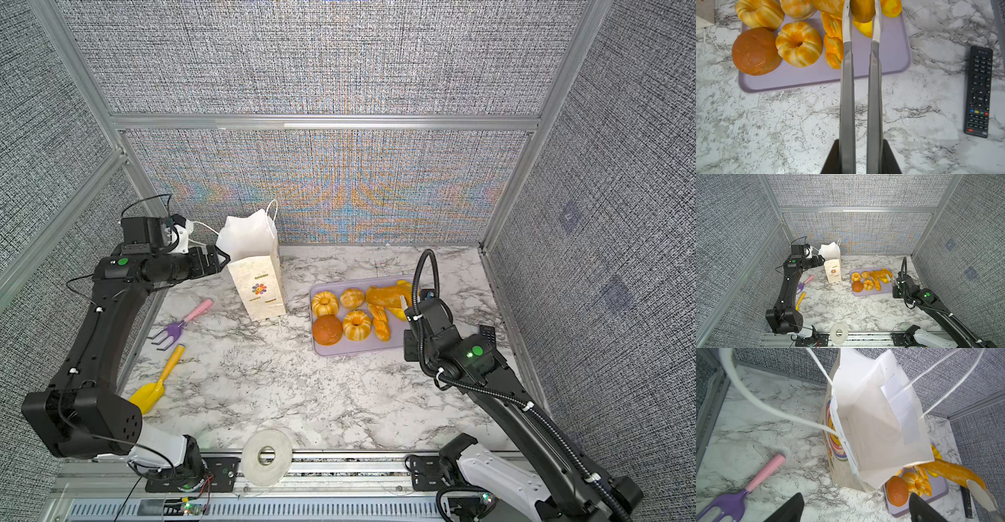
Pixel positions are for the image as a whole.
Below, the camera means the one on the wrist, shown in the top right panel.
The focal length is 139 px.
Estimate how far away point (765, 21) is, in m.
0.302
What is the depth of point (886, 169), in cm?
6.5
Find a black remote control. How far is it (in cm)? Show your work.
Position in the image: (978, 91)
Endpoints: (974, 135), (980, 46)
Size in the image = √((980 − 974)² + (135 − 46)²) = 89 px
Physical size ≈ 17.4 cm
Distance from the camera = focal length × physical size / size in the image = 139 × 17.4 / 89 = 27.2 cm
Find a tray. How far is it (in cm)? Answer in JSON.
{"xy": [893, 52], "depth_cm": 32.0}
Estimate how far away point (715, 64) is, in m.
0.318
